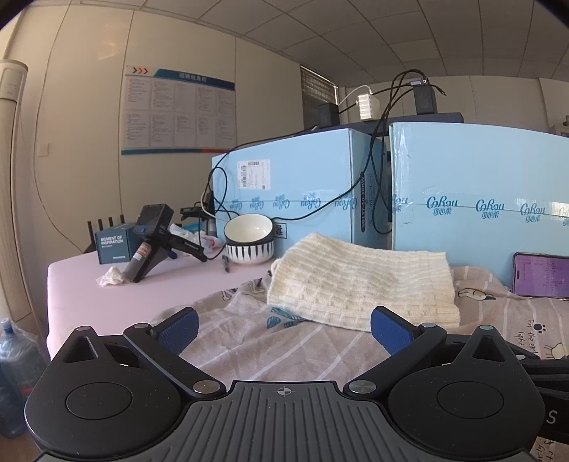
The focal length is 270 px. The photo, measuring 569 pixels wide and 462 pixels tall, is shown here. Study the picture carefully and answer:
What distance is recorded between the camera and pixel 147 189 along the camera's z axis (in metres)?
1.90

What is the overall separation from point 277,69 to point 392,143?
3.16 m

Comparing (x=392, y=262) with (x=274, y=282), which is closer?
(x=274, y=282)

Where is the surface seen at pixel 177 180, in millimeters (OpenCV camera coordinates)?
(-937, -560, 2105)

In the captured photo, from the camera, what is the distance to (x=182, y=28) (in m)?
1.78

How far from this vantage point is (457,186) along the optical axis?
366 mm

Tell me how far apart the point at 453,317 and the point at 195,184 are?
7.631 feet

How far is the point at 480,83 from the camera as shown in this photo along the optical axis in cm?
258.0

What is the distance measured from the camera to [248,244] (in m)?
0.57

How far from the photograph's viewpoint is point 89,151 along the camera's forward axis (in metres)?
1.48

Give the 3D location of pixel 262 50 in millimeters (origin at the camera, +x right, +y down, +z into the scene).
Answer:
(-285, -2354, 2571)

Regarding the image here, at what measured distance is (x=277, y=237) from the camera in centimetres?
64.2

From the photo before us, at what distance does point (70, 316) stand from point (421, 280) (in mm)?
549

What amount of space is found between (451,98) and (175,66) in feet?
12.12

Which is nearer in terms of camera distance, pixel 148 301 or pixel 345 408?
pixel 345 408

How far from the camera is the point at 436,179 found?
38.2cm

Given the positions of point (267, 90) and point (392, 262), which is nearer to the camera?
point (392, 262)

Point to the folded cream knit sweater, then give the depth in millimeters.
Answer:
[359, 284], 322 millimeters
